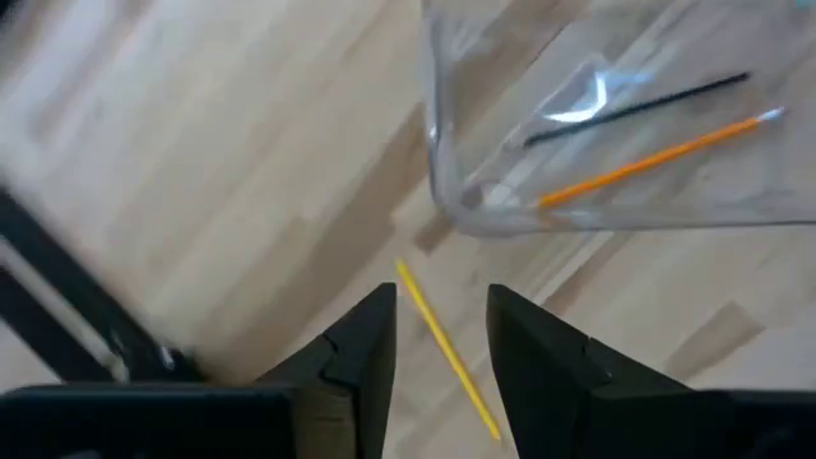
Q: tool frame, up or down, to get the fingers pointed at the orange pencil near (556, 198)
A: down
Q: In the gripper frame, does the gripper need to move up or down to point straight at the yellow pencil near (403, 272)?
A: down
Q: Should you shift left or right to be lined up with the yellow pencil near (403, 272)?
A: left
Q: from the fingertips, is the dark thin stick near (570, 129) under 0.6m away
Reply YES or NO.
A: YES
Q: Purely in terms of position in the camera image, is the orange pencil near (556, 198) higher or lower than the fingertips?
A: higher
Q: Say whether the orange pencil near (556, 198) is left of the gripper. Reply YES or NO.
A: NO
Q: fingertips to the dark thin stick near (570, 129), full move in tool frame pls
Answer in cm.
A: right 10.9cm, up 2.3cm, forward 22.1cm
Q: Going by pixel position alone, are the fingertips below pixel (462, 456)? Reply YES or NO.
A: NO
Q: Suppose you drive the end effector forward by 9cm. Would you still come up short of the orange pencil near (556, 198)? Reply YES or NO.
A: YES
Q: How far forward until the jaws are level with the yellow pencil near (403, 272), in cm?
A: approx. 20.4cm
